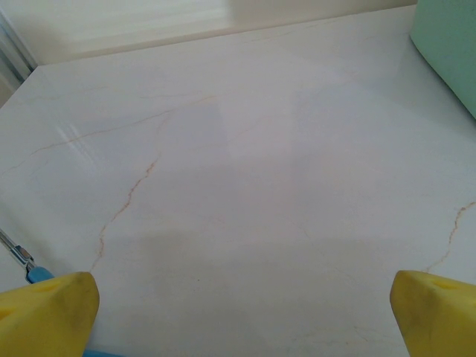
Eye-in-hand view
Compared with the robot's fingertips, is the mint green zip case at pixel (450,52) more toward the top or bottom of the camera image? The mint green zip case at pixel (450,52) is closer to the top edge than the robot's fingertips.
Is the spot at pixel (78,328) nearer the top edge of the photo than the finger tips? No.
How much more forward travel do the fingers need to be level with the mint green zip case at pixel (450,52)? About 179mm, forward only.
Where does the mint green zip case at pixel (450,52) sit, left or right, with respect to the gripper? Right, judging by the image.
